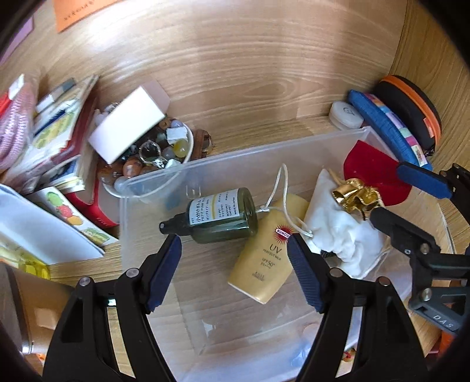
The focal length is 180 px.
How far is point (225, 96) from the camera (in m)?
0.207
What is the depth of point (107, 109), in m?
0.137
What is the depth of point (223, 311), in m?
0.138
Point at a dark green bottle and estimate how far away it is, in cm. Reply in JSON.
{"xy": [222, 217], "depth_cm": 13.4}
